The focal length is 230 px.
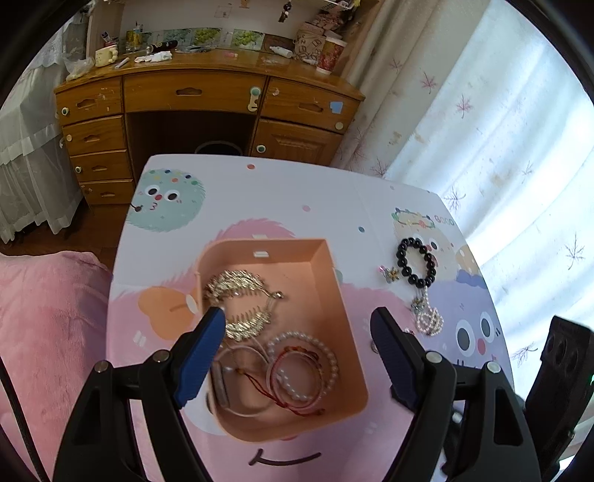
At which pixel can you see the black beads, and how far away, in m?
[416,263], 0.340 m

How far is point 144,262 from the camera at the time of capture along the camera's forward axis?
21.2cm

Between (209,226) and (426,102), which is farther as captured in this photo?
(426,102)

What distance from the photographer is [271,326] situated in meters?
0.219

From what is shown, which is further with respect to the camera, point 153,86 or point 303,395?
point 153,86

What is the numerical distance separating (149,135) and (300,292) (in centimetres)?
100.7

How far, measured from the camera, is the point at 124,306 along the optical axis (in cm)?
18.0

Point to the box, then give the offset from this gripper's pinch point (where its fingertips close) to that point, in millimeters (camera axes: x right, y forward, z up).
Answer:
(327,260), offset (32, 103, 26)

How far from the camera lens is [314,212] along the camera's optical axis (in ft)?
1.080

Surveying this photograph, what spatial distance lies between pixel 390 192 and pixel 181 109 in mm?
689

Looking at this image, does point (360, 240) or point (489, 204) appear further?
point (489, 204)

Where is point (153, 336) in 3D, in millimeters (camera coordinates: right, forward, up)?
(-137, 177, -81)

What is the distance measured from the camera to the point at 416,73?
43.9 centimetres

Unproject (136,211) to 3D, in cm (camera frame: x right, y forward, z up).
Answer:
(-20.5, 23.9, 5.1)

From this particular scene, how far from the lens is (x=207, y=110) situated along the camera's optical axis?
0.616m

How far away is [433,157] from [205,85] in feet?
2.319

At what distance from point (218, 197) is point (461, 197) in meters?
0.548

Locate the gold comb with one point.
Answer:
(241,300)

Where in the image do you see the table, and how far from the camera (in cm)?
[260, 193], 31.7 cm

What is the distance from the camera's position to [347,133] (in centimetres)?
80.7

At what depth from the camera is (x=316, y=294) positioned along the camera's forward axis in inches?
9.93
